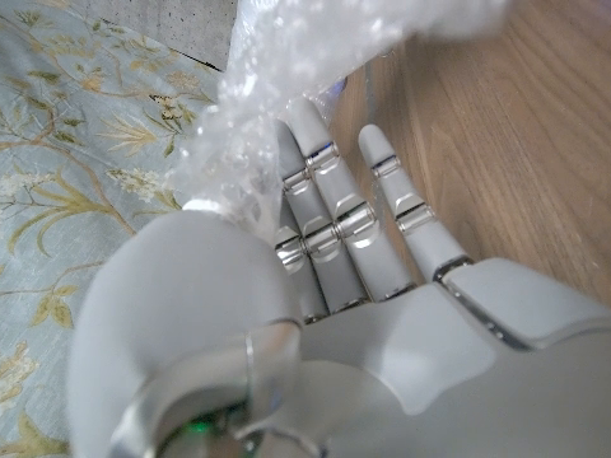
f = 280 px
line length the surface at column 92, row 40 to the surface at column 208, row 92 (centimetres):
26.3
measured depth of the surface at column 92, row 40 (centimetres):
69.4
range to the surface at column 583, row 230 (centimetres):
14.4
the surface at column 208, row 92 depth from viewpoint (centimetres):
76.0
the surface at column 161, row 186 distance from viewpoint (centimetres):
54.5
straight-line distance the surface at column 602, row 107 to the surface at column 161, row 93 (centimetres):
76.7
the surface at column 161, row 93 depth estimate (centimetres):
68.6
